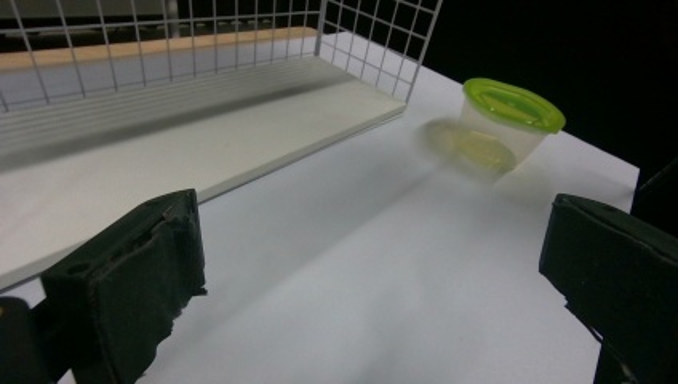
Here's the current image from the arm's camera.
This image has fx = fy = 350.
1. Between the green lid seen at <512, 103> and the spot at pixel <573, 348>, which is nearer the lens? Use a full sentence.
Of the spot at pixel <573, 348> and the green lid seen at <512, 103>, the shallower in depth is the spot at pixel <573, 348>.
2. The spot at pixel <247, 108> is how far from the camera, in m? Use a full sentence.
The distance from the camera to the spot at pixel <247, 108> is 0.331 m.
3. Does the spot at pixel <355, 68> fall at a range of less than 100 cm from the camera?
yes
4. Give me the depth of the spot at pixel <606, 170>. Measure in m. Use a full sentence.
Seen from the camera, the spot at pixel <606, 170> lies at a depth of 0.415 m.
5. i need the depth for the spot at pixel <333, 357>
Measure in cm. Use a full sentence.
The spot at pixel <333, 357> has a depth from the camera of 18.1 cm.
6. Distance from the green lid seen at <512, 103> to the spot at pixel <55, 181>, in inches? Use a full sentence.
In the real scene, the spot at pixel <55, 181> and the green lid seen at <512, 103> are separated by 15.7 in, point to point.
